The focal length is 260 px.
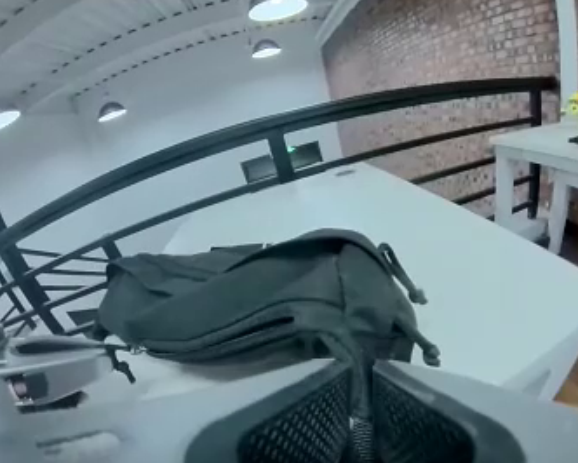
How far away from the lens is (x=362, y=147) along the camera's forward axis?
468.4 centimetres

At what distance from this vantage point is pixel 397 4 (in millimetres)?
2100

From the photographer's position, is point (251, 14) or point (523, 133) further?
point (251, 14)

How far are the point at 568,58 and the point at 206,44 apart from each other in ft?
19.974

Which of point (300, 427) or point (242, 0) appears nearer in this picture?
point (300, 427)

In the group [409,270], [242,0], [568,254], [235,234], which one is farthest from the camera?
[242,0]

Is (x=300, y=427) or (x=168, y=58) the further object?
(x=168, y=58)

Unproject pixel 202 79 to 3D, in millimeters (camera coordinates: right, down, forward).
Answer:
(-1953, -3163, 5262)

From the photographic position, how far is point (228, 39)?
16.245ft

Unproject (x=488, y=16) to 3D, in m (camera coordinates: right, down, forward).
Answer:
(1.257, -1.523, 1.151)

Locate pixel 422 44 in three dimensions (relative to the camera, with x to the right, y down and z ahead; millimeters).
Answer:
(1180, -1844, 1993)

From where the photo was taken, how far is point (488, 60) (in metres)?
1.319

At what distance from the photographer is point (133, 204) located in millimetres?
5731

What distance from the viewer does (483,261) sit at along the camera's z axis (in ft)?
0.820

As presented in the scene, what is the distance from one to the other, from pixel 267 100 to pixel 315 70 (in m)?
1.307

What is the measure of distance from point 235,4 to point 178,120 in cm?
280.8

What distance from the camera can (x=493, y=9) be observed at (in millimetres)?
1083

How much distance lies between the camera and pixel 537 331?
15.1 cm

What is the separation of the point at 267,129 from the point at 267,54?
4258 mm

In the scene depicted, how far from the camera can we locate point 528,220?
4.006ft

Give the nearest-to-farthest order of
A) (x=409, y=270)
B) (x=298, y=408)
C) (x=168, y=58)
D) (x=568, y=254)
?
(x=298, y=408), (x=409, y=270), (x=568, y=254), (x=168, y=58)

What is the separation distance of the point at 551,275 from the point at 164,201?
643.9cm

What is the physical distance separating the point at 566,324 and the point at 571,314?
0.015 meters
